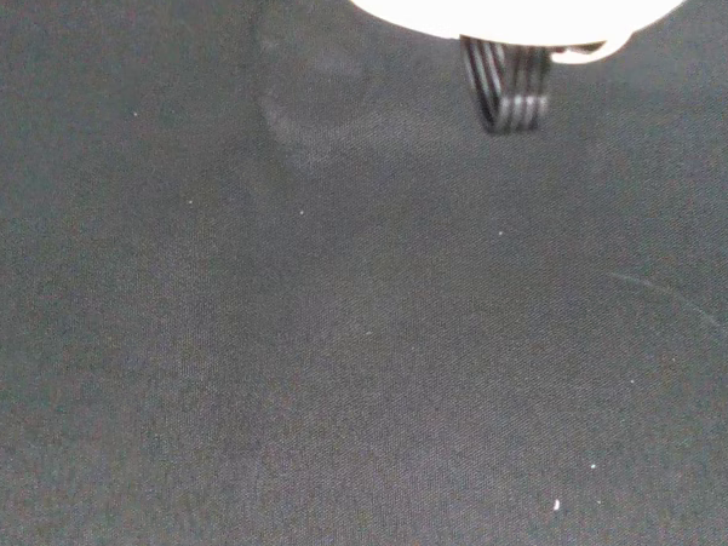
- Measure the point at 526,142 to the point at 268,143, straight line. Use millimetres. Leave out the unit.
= 84
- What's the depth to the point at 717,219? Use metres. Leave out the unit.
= 0.24
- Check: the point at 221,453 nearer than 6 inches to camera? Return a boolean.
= false
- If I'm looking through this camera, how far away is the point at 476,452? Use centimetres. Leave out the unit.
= 24
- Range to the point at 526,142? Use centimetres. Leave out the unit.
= 24
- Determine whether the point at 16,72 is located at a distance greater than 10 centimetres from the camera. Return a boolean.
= true
